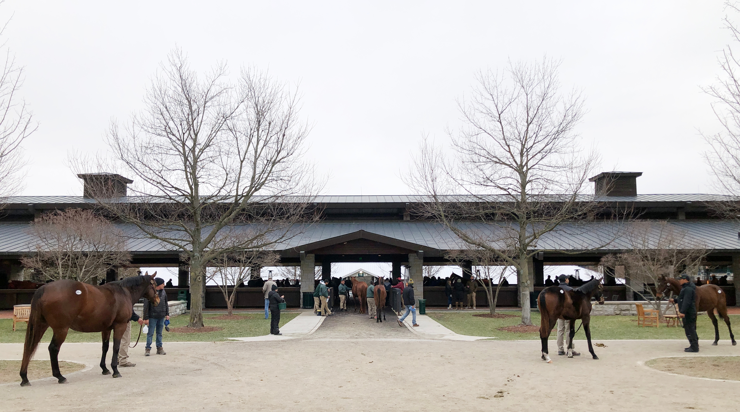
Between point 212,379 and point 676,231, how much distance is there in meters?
25.3

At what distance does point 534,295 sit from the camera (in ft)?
86.2

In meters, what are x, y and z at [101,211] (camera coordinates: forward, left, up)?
(24.38, 12.40, -0.26)

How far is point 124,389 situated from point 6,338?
10537 millimetres

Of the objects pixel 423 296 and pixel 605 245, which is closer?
pixel 605 245

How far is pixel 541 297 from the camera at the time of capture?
35.4 feet

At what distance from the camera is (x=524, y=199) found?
1809 cm

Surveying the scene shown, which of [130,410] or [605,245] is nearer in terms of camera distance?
[130,410]

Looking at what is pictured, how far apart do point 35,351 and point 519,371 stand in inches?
322

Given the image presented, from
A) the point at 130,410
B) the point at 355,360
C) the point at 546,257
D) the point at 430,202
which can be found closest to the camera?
the point at 130,410

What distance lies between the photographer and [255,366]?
1034 cm

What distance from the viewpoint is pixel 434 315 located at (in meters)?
23.3

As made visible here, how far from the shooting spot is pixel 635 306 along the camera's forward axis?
22.6m

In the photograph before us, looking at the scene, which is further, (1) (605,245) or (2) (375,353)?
(1) (605,245)

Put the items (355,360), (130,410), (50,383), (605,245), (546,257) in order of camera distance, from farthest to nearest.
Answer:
(546,257) > (605,245) > (355,360) > (50,383) > (130,410)

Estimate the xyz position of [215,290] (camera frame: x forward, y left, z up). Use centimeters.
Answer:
(2808, 823, -452)

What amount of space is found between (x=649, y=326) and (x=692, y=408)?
12.5 metres

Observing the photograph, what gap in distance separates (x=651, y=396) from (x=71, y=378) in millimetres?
9227

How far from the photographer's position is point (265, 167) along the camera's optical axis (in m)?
18.6

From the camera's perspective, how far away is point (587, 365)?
10148mm

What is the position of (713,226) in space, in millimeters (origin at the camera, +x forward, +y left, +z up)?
(30141, -19598, -1176)

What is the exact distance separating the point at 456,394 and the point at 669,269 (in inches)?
661

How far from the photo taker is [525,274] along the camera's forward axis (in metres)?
18.4
